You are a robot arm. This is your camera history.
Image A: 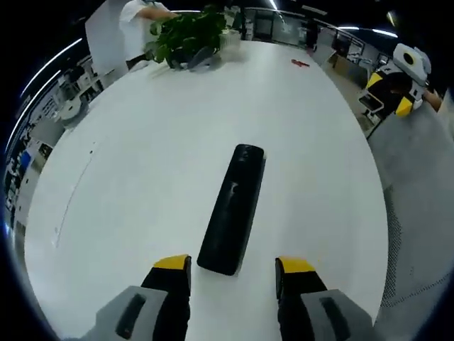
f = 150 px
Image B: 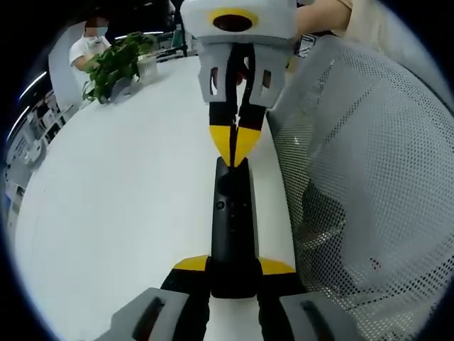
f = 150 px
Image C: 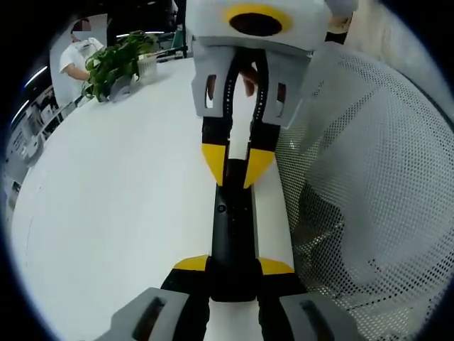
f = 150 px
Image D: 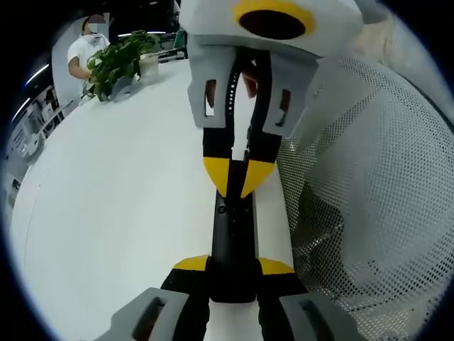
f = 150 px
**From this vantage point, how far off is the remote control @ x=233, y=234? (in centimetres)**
I'd say 13.9 centimeters.

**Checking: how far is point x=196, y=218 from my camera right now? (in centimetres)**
Estimated at 14.9 centimeters.

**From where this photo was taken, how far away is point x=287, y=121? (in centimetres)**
10.0 centimeters.

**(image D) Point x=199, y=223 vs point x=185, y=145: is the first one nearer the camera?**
yes

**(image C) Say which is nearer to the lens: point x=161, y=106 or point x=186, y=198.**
The closer one is point x=186, y=198.

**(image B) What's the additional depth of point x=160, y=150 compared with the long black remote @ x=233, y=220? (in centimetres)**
The gap is 6.7 centimeters.

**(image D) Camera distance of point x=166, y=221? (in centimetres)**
The depth is 14.3 centimeters.

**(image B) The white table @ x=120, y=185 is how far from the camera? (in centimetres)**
17.0 centimeters or so.

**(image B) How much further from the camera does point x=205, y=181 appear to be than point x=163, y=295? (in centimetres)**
Roughly 12.6 centimeters farther from the camera.

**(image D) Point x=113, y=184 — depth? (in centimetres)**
16.2 centimeters, roughly.

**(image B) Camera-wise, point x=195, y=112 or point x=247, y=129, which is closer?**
The closer one is point x=247, y=129.

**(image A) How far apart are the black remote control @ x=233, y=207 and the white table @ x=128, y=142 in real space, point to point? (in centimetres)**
Just about 23.8 centimeters.

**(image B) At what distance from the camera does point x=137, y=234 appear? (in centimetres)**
13.4 centimeters or so.

